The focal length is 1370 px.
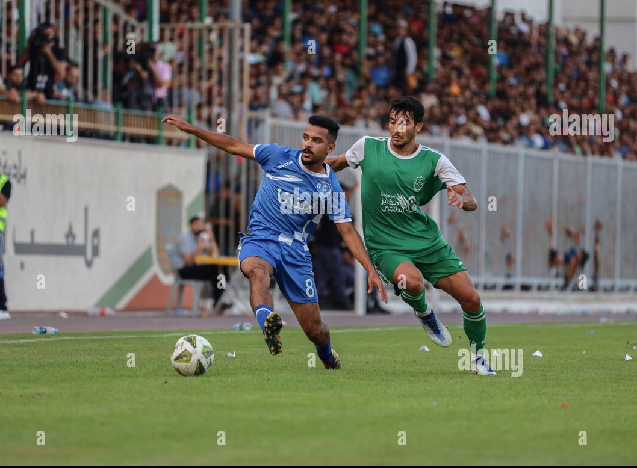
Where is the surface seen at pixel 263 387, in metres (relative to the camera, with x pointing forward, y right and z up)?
(9.48, -0.38, -1.06)

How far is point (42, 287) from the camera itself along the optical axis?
2092 cm

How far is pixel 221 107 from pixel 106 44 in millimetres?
2287

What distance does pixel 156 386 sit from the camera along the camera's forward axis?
372 inches

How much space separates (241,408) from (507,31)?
3387cm

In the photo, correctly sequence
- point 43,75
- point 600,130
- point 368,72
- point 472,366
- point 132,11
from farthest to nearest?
point 600,130 > point 368,72 > point 132,11 > point 43,75 > point 472,366

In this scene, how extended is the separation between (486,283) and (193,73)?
7.41 m

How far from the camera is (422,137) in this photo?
84.3ft

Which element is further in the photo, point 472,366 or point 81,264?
point 81,264

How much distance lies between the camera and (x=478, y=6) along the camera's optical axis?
44.8 metres

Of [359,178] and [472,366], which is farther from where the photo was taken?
[359,178]

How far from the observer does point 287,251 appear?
35.7ft

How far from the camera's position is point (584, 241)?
29635 mm

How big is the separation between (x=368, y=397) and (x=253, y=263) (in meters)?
2.11

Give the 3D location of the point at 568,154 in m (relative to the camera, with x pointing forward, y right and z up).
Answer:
(29.44, 5.38, 1.70)

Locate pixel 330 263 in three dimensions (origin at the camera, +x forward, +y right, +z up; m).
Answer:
(23.27, 0.20, -0.51)

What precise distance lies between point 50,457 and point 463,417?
8.42 feet

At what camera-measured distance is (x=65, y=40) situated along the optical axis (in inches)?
898

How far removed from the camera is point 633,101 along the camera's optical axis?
4229cm

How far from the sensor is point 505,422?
774 centimetres

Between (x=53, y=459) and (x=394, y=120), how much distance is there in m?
5.52

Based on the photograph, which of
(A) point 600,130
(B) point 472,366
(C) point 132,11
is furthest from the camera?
(A) point 600,130

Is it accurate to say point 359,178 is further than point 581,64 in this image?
No
